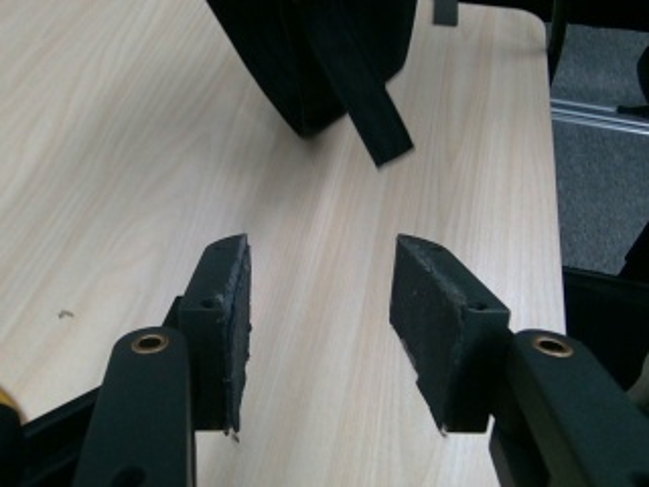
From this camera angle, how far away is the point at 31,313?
23.1cm

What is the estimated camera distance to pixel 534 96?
0.347 meters

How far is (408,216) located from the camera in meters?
0.281

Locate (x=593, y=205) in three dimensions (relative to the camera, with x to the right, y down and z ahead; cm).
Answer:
(66.4, -9.3, 115.4)

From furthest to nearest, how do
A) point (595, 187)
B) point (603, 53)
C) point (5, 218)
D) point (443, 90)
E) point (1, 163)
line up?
1. point (603, 53)
2. point (595, 187)
3. point (443, 90)
4. point (1, 163)
5. point (5, 218)

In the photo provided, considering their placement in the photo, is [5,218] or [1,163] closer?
[5,218]

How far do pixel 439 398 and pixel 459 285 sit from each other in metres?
0.021

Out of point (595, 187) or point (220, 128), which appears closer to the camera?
point (220, 128)

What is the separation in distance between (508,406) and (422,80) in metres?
0.322

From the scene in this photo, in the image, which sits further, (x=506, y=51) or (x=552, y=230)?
(x=506, y=51)

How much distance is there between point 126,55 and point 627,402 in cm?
40.6

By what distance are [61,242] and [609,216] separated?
4.040ft

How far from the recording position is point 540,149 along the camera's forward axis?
31.7 centimetres

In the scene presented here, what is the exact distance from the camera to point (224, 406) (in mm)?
76

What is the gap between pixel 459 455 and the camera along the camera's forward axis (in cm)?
20.9

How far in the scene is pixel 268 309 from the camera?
0.242 meters

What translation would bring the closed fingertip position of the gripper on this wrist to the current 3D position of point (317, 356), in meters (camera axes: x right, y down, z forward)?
(-0.003, 0.051, 0.116)

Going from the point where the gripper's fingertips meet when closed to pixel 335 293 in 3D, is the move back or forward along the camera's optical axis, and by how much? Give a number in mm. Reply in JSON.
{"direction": "forward", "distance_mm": 136}

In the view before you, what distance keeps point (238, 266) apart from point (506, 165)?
26.6 centimetres

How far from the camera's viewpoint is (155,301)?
0.786 ft

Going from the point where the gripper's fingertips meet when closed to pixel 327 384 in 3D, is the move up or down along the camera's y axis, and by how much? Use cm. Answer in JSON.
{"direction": "down", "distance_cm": 6.3}

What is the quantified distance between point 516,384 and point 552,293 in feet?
0.691

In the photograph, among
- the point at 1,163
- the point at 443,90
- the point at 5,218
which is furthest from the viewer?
the point at 443,90

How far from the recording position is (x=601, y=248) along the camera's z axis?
108.5cm

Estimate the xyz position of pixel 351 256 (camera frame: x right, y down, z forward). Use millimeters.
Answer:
(15, 8, 263)

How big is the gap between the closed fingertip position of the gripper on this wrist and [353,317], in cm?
13.4

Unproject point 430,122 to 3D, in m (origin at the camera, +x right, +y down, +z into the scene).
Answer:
(0.076, -0.087, 0.327)
